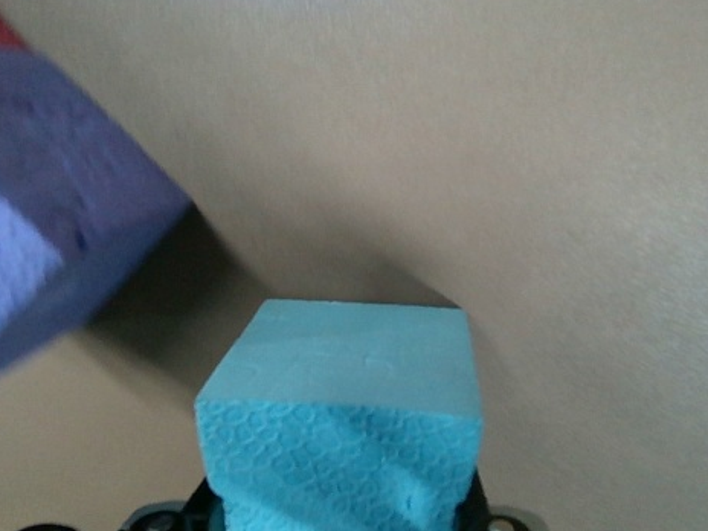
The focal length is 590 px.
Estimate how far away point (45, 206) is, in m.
0.122
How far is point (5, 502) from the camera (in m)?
0.212
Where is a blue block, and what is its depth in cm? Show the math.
Pixel: (341, 409)
Edges: (205, 463), (474, 467)
Span in pixels = sqrt((474 - 205)^2 + (467 - 463)^2) = 269 px
Physical span ≈ 5.7 cm
Distance from the camera = focal length * physical span / span in pixels = 590 * 5.7 / 269 = 12.5 cm
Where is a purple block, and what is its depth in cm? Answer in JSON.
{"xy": [29, 206], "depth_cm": 11.8}
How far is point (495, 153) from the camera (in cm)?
16.3
